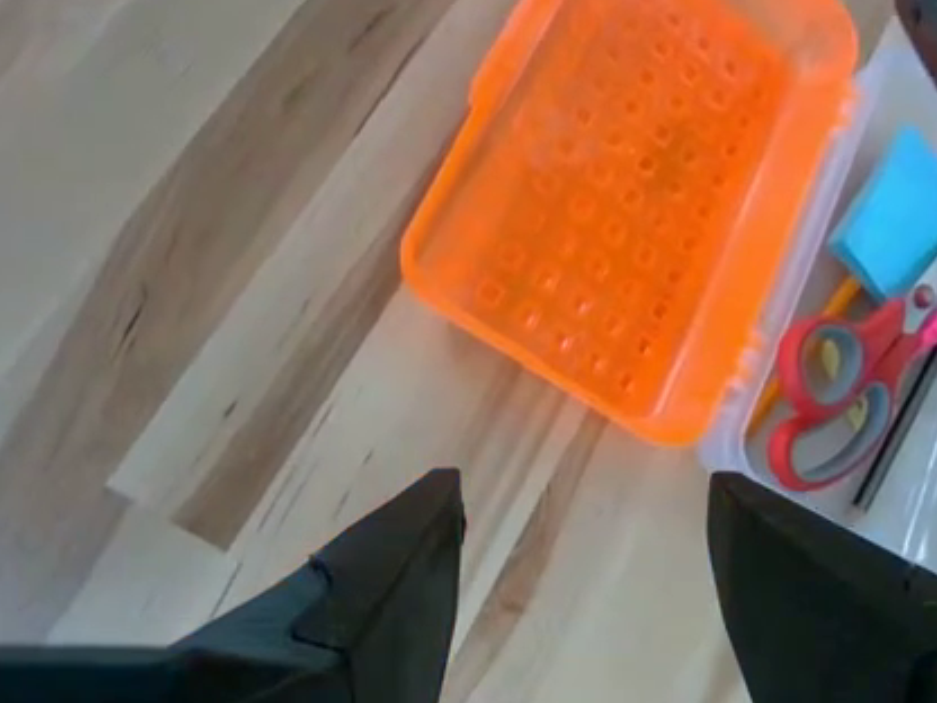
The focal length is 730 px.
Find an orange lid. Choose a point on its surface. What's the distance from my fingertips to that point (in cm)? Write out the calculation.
Where the fingertips would meet: pixel (600, 509), depth ≈ 11.0 cm
Orange lid: pixel (629, 194), depth ≈ 30.6 cm
Ahead = object depth - fingertip depth = 30.6 - 11.0 = 19.6 cm
Right of the fingertips ≈ 3.0 cm
Down from the fingertips ≈ -9.7 cm
Straight-line distance = √(ahead² + right² + down²) = √(19.6² + 3.0² + (-9.7)²) = 22.1 cm
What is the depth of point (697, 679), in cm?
29.4
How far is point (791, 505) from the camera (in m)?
0.092
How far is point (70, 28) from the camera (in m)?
0.246
